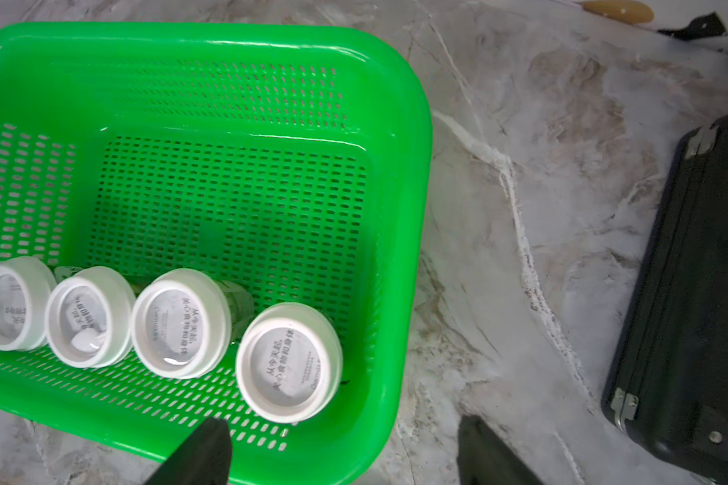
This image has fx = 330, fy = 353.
Query: Of left or right, which half of the picture lacks the black case at <725, 282>?
Result: Left.
Query: After spinning the image a full circle, would the basket at <183, 32> lie left or right of centre?
Result: Left.
